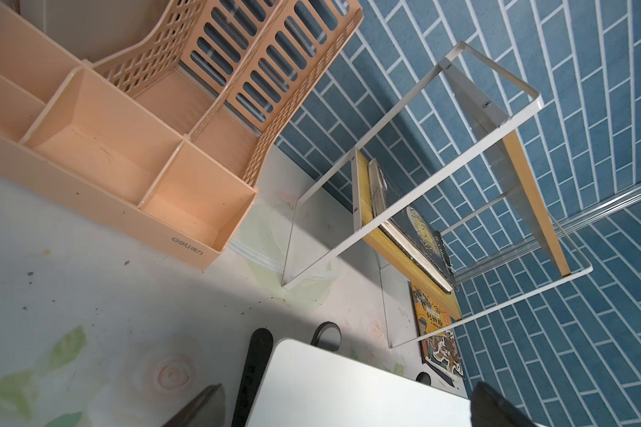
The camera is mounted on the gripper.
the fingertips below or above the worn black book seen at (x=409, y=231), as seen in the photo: below
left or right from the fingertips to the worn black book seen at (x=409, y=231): right
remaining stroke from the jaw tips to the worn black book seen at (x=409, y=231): 26.7cm
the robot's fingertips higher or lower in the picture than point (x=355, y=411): higher
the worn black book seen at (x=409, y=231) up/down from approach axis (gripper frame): down 7.0cm
